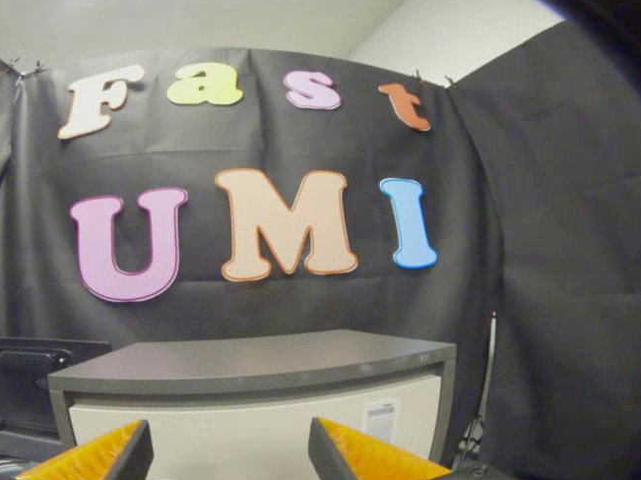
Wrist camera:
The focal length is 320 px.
**What's the distance from my viewpoint to the point at (52,330), in inches? Round it.**
21

**What's the camera's distance to the point at (417,380), in inches? Round it.**
10

**Estimate the distance that separates the point at (316,79) and the point at (440,379). Measure in inches. Round it.**
42

